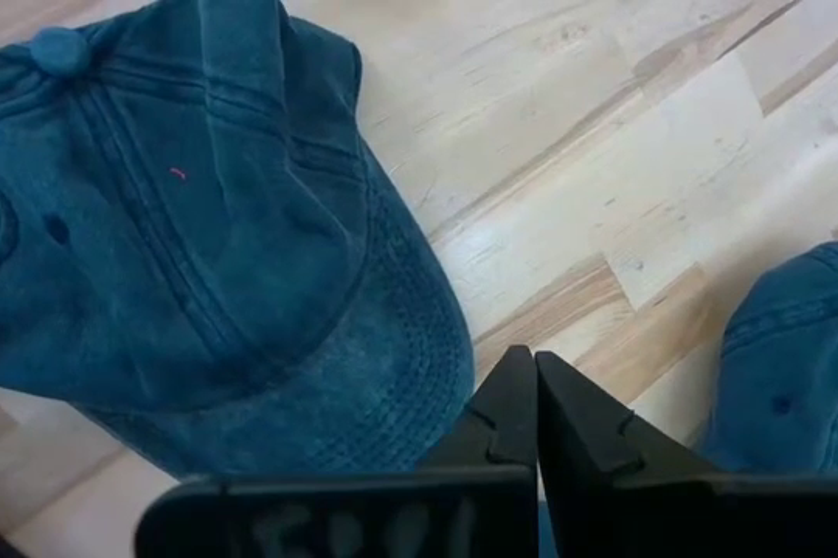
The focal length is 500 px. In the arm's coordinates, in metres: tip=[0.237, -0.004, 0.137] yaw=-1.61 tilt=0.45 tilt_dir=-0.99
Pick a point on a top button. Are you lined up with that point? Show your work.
Top button: at (59, 47)
Spot straight below the gripper: (416, 304)
Offset right in the image ≈ -0.125 m
Offset up in the image ≈ 0.096 m
Image right, in the arm's axes = (cos(yaw), sin(yaw)) = (cos(-1.61), sin(-1.61)) = (-0.039, -0.999)
Image up, in the arm's axes = (-sin(yaw), cos(yaw)) = (0.999, -0.039)
Move = offset right × image right + offset up × image up = -0.125 × (-0.039, -0.999) + 0.096 × (0.999, -0.039) = (0.101, 0.121) m
Target = tip + move = (0.237, -0.004) + (0.101, 0.121) = (0.338, 0.117) m
Length of the move = √(0.101² + 0.121²) = 0.158 m
Lined up (within 0.02 m)? 0.158 ≥ 0.02, so no
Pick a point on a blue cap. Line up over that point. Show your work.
Blue cap: at (225, 304)
Spot straight below the gripper: (416, 304)
Offset right in the image ≈ -0.073 m
Offset up in the image ≈ 0.006 m
Image right, in the arm's axes = (cos(yaw), sin(yaw)) = (cos(-1.61), sin(-1.61)) = (-0.039, -0.999)
Image up, in the arm's axes = (-sin(yaw), cos(yaw)) = (0.999, -0.039)
Move = offset right × image right + offset up × image up = -0.073 × (-0.039, -0.999) + 0.006 × (0.999, -0.039) = (0.009, 0.073) m
Target = tip + move = (0.237, -0.004) + (0.009, 0.073) = (0.246, 0.069) m
Length of the move = √(0.009² + 0.073²) = 0.074 m
Lined up before moving (within 0.02 m)? 0.074 ≥ 0.02, so no
